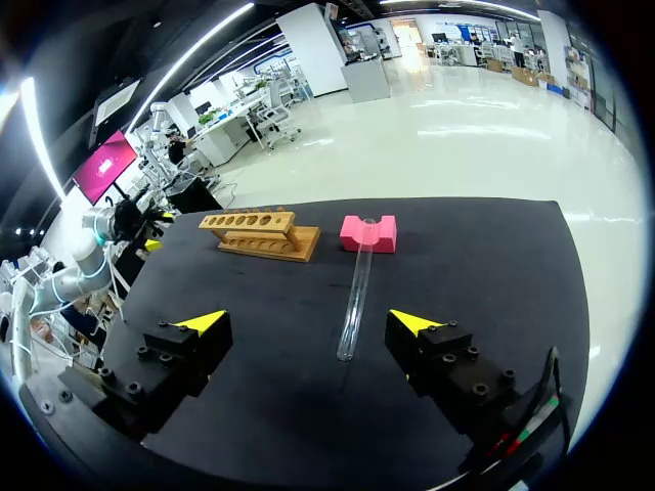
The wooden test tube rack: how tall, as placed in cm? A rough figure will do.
8
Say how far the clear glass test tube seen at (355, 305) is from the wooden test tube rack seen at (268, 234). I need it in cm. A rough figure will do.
22
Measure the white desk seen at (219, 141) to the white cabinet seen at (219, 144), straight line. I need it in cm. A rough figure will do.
6
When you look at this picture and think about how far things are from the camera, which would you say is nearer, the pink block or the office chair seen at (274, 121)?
pink block
